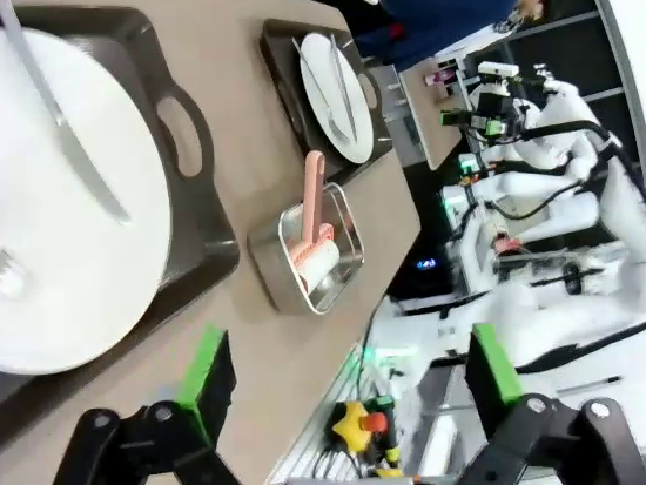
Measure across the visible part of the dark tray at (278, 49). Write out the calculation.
Actual size: about 28.7 cm
Edge pixels: (301, 24), (361, 171)
Size in the image = sqrt((361 - 301)^2 + (171 - 24)^2) = 159 px
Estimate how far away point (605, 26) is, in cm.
357.4
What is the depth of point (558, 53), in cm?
394.2
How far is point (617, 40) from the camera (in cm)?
347.2
